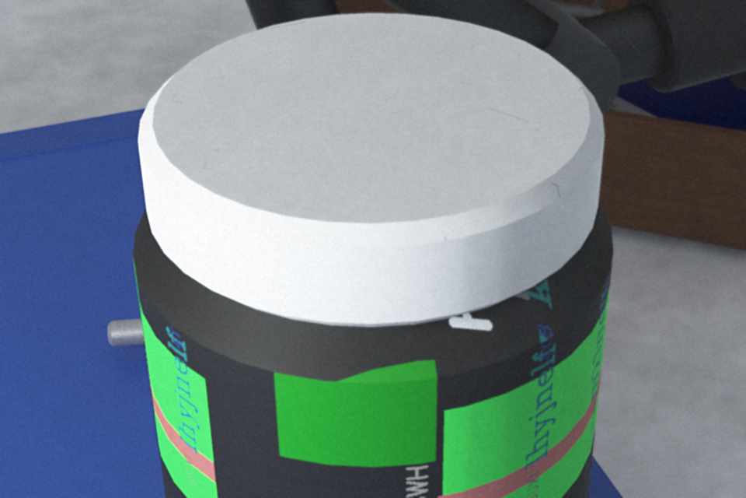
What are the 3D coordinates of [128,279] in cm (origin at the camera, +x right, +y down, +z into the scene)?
(-6.5, 0.8, 36.5)

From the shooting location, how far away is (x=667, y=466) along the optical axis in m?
1.068

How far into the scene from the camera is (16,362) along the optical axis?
33.7 centimetres

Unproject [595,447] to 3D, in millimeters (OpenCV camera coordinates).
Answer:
(176, 157, 1086)

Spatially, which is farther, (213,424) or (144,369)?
(144,369)

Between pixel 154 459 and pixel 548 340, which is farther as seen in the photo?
pixel 154 459

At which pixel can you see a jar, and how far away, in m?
(374, 264), 0.160 m

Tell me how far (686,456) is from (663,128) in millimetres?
325

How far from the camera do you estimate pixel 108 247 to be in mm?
378

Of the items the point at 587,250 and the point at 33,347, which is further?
the point at 33,347

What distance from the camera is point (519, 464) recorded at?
0.599 ft

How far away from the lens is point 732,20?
34.86 inches

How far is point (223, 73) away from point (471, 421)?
60 millimetres

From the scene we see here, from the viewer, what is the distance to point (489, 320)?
17.1 centimetres

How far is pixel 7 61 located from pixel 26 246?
1350 millimetres

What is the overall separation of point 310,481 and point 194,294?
28 millimetres

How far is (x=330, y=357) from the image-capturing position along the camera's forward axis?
0.550 ft

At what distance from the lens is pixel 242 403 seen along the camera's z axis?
6.86 inches
